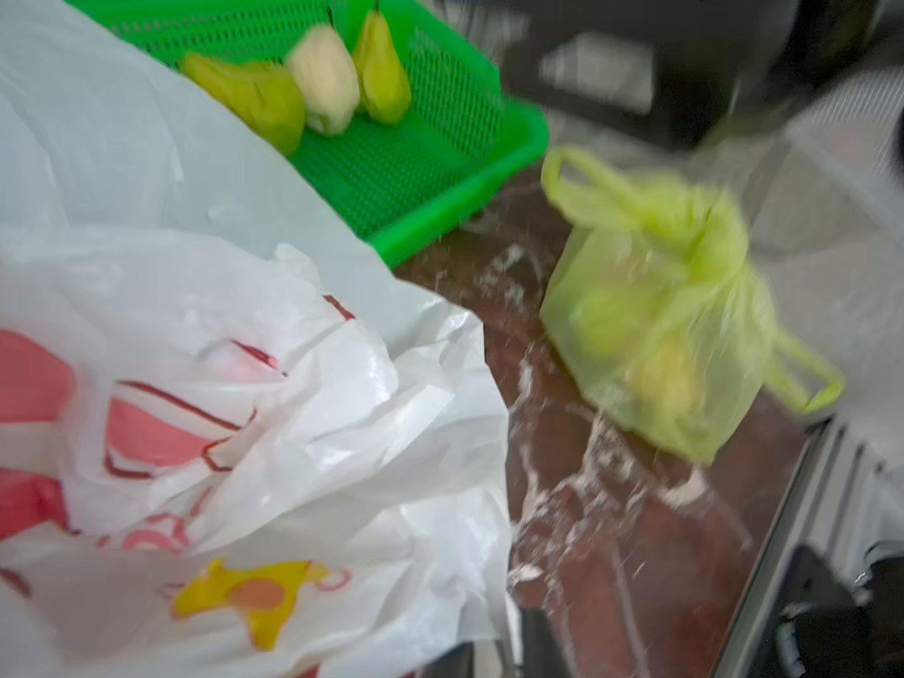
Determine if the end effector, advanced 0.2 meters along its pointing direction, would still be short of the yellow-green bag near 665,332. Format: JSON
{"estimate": true}

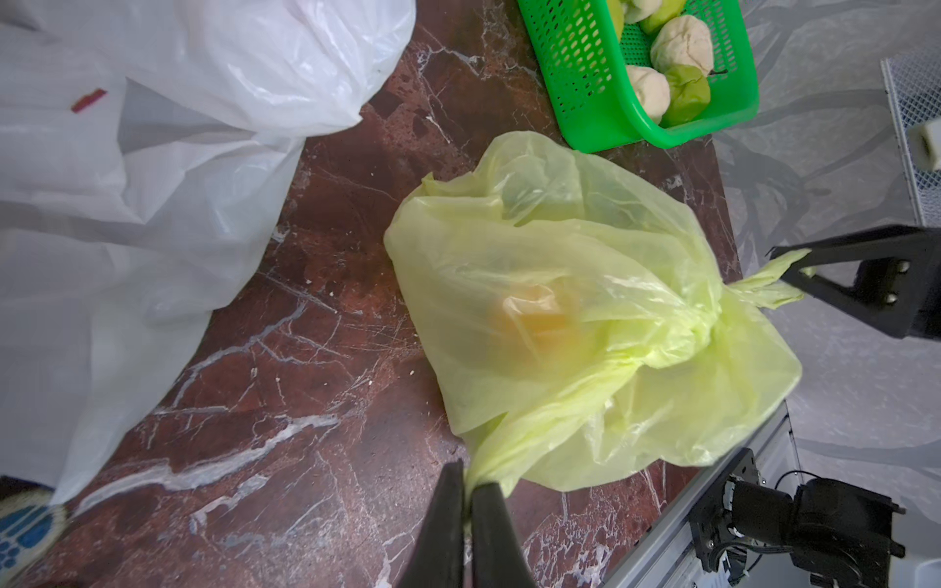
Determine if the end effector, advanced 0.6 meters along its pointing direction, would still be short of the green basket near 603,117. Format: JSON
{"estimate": false}

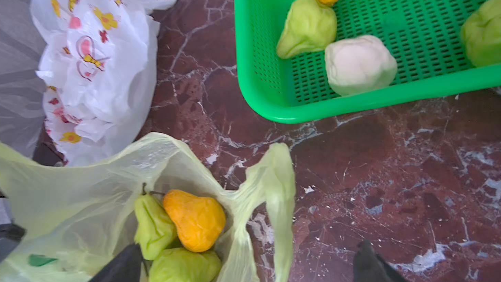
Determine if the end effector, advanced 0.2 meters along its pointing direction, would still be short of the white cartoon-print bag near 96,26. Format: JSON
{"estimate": true}

